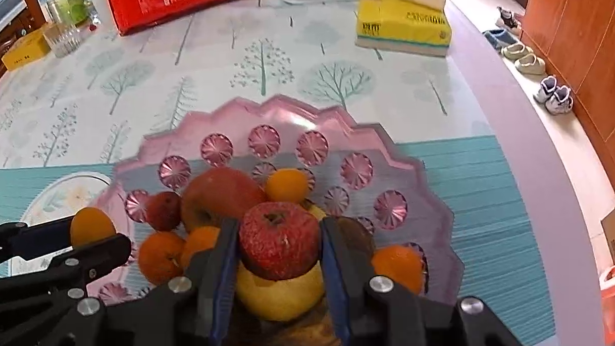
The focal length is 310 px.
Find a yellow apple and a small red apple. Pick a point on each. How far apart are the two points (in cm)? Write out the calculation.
Yellow apple: pixel (278, 295), depth ~ 17.3 cm
Small red apple: pixel (280, 241), depth ~ 10.2 cm
Difference in the image plane ~ 5.9 cm
Depth difference = 17.3 - 10.2 = 7.1 cm
Total distance = sqrt(difference in the image plane**2 + depth difference**2) = sqrt(5.9**2 + 7.1**2) = 9.2 cm
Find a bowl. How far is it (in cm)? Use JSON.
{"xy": [404, 161], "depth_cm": 21.2}
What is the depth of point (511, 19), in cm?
160.4
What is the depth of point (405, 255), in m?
0.163
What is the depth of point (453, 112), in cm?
32.0
